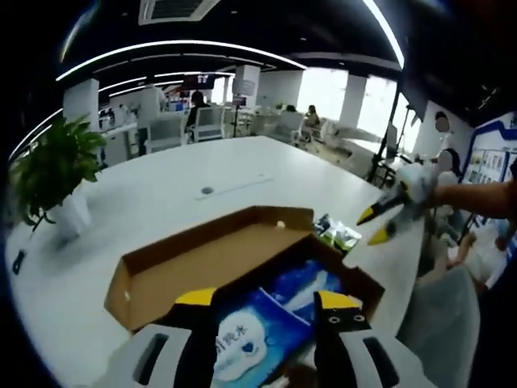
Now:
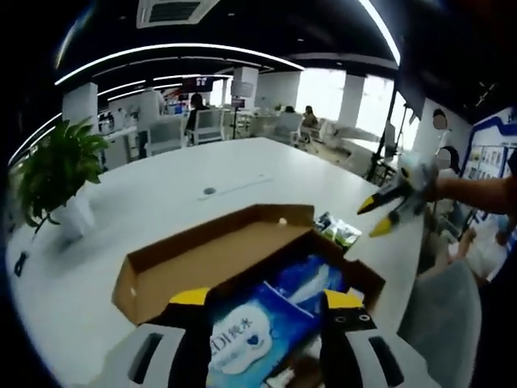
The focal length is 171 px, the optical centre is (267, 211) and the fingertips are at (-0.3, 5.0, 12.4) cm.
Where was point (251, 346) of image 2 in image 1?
[246, 353]
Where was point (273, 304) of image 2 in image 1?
[268, 311]
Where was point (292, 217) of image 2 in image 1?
[291, 221]
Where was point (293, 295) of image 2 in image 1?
[290, 302]
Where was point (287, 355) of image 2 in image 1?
[282, 363]
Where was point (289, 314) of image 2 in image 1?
[285, 321]
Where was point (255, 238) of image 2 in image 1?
[252, 242]
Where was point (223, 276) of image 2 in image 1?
[223, 279]
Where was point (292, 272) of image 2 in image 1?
[290, 277]
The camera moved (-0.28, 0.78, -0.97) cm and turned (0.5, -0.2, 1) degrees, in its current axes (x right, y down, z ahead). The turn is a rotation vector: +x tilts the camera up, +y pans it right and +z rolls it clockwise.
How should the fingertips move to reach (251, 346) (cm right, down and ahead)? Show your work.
Same point in image 1: (246, 353)
Lens distortion: too large to triangulate
Depth: about 16.0 cm
Right of the camera: about -1.9 cm
Down from the camera: about 16.3 cm
From the fingertips = (right, down, depth) - fingertips = (-1.9, 16.3, 16.0) - (-0.3, 5.0, 12.4) = (-1.6, 11.3, 3.6) cm
Between the fingers? no
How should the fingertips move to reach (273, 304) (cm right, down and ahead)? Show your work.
Same point in image 1: (268, 311)
Lens distortion: too large to triangulate
Depth: about 20.7 cm
Right of the camera: about 0.8 cm
Down from the camera: about 12.5 cm
From the fingertips = (right, down, depth) - fingertips = (0.8, 12.5, 20.7) - (-0.3, 5.0, 12.4) = (1.1, 7.5, 8.3) cm
Between the fingers? no
